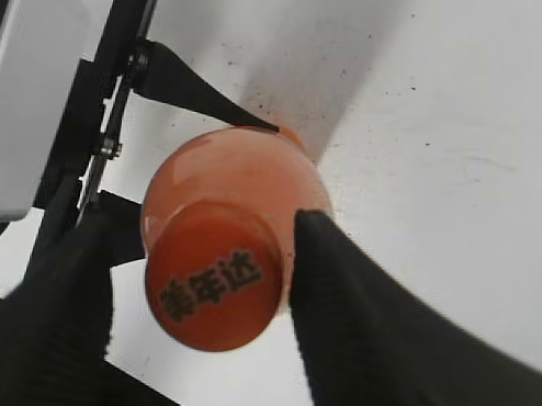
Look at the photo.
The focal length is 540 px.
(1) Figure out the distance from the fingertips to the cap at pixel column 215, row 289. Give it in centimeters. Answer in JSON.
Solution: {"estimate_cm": 1.3}
